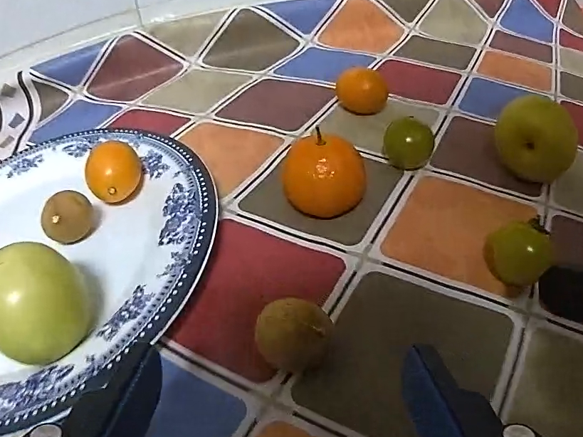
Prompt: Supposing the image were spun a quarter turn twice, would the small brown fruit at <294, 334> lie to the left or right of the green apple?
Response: left

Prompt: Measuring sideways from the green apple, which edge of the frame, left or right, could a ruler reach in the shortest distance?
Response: left

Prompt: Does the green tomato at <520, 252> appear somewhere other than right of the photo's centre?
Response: no

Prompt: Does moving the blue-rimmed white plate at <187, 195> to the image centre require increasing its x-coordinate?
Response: yes

